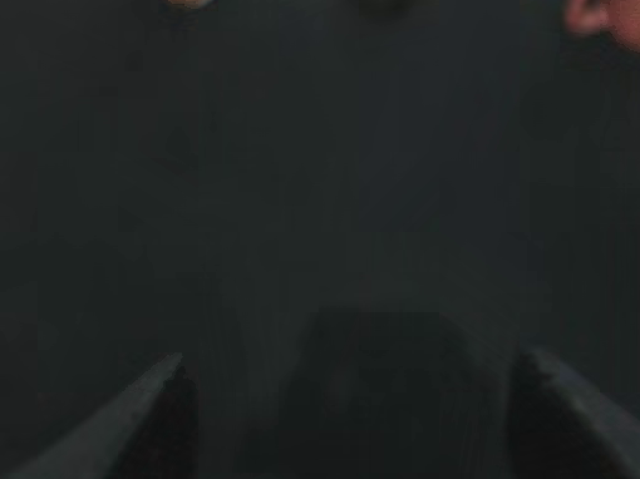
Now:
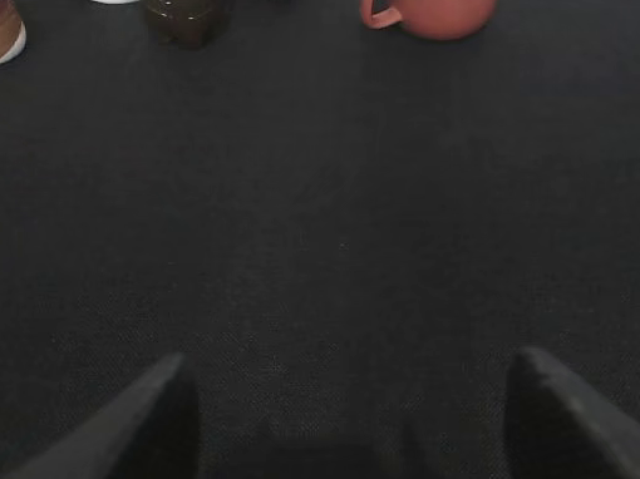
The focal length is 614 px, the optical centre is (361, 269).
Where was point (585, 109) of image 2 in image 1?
out of view
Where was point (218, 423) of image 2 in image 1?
[351, 425]
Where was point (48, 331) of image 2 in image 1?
[216, 298]
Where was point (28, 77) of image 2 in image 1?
[224, 16]
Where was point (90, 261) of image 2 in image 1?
[260, 234]
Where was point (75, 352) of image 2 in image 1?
[237, 325]
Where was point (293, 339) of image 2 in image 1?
[432, 358]
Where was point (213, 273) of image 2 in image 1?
[369, 272]
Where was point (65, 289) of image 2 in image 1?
[235, 258]
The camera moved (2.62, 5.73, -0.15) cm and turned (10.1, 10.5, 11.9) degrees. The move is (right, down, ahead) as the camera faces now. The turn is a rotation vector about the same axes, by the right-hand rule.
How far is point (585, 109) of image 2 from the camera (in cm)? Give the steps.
Same point in image 1: out of view, so can't triangulate
Depth: about 37.4 cm
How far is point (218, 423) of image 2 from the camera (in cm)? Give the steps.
Same point in image 1: (351, 425)
Lens distortion: small
Without the rotation = (351, 425) rotated by (-10.1, -10.5, -11.9) degrees = (280, 561)
Disparity in y = 561 - 423 = 138 px
Pixels from centre = 561 - 269 = 292 px
Depth = (focal length * move down - pixels from centre * move ahead) / disparity = (614 * 5.73 - 292 * (-0.15)) / 138 = (3518.22 - (-43.8)) / 138 = 3562.02 / 138 = 25.8 cm
